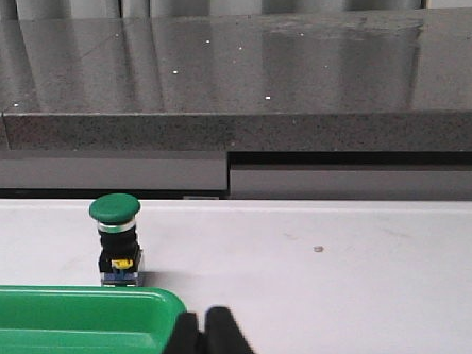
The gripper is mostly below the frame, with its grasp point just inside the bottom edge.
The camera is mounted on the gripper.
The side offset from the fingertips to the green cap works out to 6.9 centimeters to the left.
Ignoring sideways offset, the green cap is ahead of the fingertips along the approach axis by 26.5 centimeters.
